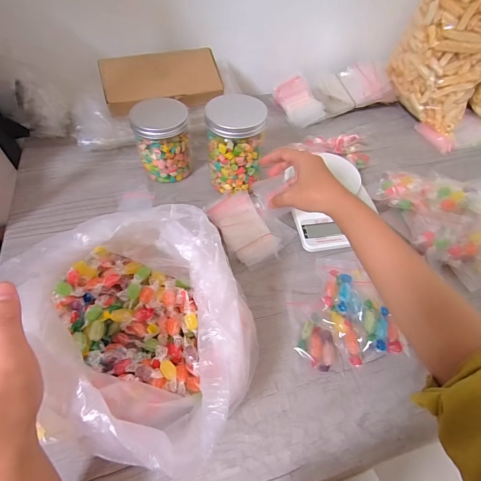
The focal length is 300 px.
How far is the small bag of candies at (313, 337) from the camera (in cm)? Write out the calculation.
Opposite edges: (313, 302), (321, 371)
Real span ≈ 8.3 cm
Apparent span = √((321 - 313)² + (371 - 302)²) = 69 px
Depth = focal length · real span / apparent span = 300 · 8.3 / 69 = 36.1 cm
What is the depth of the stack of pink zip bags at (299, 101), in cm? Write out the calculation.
Opposite edges: (286, 81), (313, 124)
Real span ≈ 10.7 cm
Apparent span = √((313 - 286)² + (124 - 81)²) = 51 px
Depth = focal length · real span / apparent span = 300 · 10.7 / 51 = 62.9 cm
